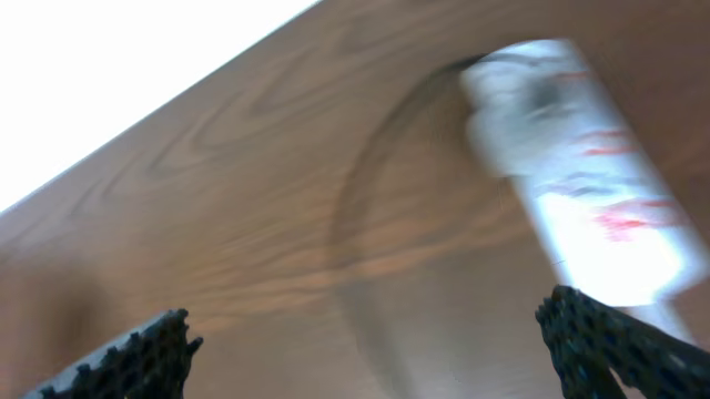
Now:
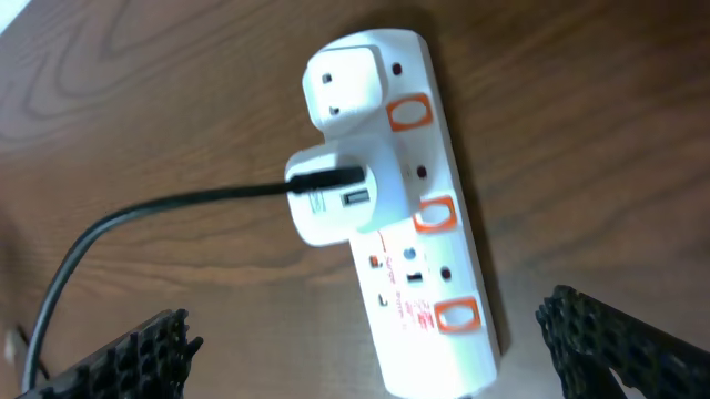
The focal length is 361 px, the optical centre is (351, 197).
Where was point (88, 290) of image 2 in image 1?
hidden
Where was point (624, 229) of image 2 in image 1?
out of view
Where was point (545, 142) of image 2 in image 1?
out of view
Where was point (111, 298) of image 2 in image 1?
[213, 334]
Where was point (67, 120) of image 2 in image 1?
[200, 168]
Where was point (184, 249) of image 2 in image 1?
[326, 254]
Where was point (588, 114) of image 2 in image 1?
out of view
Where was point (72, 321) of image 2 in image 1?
hidden
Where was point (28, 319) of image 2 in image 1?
hidden
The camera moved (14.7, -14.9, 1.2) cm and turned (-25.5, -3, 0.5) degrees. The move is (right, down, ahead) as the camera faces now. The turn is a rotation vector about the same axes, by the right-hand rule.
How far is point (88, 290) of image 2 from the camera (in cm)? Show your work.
Same point in image 1: hidden, so can't triangulate
Depth ~ 43.0 cm
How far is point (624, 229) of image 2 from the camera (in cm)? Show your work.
Same point in image 1: out of view, so can't triangulate
Depth ~ 17.0 cm
